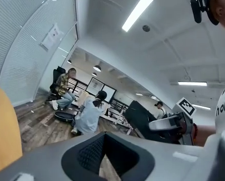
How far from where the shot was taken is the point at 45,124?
0.949m

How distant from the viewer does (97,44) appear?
2.666 m

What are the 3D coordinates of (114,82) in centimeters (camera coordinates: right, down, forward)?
(10.7, -42.4, 397.4)

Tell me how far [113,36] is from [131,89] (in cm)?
269.9

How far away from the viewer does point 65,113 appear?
1.577m

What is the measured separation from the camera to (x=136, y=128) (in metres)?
0.194

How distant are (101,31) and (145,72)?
98.49 inches

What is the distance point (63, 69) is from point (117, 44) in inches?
87.68

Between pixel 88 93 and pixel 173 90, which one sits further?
pixel 173 90

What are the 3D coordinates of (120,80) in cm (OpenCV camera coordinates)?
(43.2, -54.0, 404.7)

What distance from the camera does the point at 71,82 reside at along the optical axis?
2623 millimetres

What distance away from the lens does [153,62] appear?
11.072 feet

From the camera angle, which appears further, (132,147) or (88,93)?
(88,93)

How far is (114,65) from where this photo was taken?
114.00 inches

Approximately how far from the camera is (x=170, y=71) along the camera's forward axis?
3288 mm

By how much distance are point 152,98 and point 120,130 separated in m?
2.604

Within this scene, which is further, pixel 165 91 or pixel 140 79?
pixel 165 91
